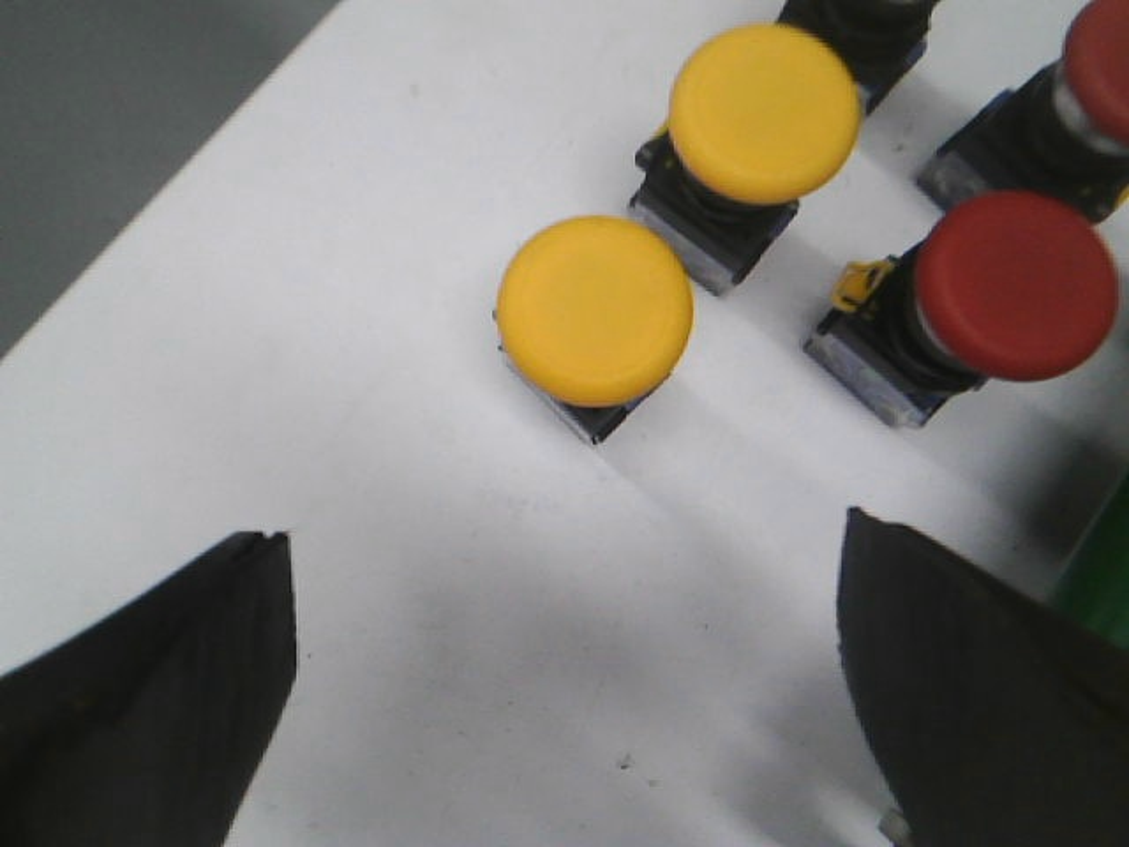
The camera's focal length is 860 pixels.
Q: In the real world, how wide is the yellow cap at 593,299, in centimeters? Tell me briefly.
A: The yellow cap at 593,299 measures 3.7 cm across.
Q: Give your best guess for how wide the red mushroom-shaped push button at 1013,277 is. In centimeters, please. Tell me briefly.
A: The red mushroom-shaped push button at 1013,277 measures 3.7 cm across.
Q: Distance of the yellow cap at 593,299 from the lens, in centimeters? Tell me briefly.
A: The distance between the lens and the yellow cap at 593,299 is 16.6 cm.
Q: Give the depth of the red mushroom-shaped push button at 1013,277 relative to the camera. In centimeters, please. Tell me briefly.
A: From the lens, the red mushroom-shaped push button at 1013,277 is about 16.7 cm away.
